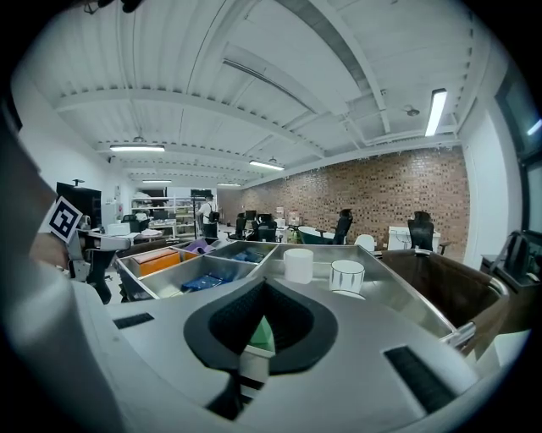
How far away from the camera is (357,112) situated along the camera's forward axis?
1.579 meters

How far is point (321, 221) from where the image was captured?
11.525 feet

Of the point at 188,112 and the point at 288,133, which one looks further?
the point at 288,133

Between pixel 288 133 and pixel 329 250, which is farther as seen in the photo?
pixel 288 133

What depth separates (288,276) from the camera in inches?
13.69

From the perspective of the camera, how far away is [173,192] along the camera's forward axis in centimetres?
429.5

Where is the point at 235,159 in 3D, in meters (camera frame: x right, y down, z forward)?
(-0.934, -1.579, 3.397)

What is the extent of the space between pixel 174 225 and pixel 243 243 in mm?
5025

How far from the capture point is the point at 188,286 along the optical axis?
0.990 feet

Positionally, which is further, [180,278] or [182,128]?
[182,128]

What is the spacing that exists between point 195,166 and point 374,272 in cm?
488.3

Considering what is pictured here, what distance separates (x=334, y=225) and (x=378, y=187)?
57.38 inches

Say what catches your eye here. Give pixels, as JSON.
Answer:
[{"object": "green cup", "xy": [261, 334]}]

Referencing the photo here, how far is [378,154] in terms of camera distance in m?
2.177

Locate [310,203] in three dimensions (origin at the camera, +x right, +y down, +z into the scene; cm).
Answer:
(130.3, -35.0, 378.3)

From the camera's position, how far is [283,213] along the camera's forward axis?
4.626m

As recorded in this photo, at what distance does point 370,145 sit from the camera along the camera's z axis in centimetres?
223.3

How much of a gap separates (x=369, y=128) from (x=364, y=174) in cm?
108.1
